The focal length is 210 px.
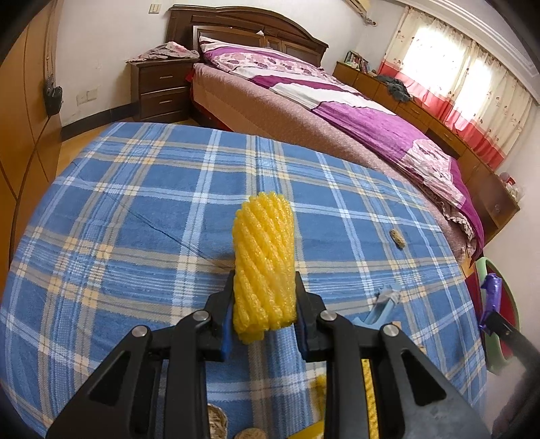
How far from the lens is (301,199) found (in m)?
0.21

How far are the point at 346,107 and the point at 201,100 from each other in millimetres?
932

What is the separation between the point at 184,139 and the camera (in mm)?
231

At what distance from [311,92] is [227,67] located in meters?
0.61

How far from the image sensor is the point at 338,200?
23.3 cm

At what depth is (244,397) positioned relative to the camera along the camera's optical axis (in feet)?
0.29

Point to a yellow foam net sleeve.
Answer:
[263,256]

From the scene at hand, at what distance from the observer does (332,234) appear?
7.62 inches

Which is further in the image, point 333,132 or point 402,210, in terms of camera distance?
point 333,132

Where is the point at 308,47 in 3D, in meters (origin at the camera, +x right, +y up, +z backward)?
(0.511, 2.172, -1.845)

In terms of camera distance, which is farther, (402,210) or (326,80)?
(326,80)

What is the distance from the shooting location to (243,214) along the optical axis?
0.369 ft

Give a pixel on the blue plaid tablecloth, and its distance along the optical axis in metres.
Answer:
[134, 209], 0.149 metres

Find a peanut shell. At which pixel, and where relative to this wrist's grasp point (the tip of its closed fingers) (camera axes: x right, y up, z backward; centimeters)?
(397, 235), offset (15.9, 2.0, -8.6)

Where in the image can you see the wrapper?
(491,297)

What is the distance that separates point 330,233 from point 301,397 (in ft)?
0.48

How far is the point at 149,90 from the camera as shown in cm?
101.2

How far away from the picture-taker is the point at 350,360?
52mm

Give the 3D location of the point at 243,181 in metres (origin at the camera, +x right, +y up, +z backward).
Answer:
(-0.024, 0.043, -0.207)

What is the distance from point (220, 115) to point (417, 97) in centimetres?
300.1

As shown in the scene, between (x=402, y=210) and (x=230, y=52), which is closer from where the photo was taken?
(x=402, y=210)
